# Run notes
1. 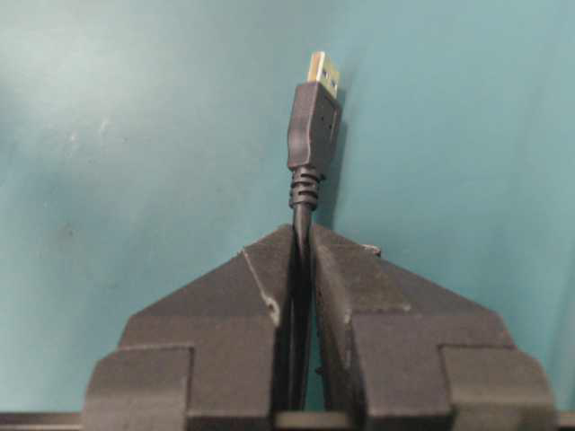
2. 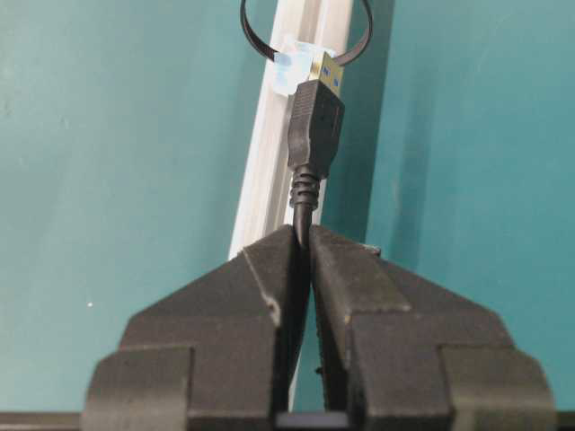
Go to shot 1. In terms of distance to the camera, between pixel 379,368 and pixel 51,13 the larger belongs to pixel 51,13.
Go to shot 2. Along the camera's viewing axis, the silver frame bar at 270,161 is 21.3 cm out.
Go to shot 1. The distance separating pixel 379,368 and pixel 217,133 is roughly 12.5 cm.
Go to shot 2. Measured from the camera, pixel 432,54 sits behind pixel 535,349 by 3.8 cm.
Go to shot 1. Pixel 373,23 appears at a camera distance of 19.9 cm.
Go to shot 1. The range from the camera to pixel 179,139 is 18.0 cm.
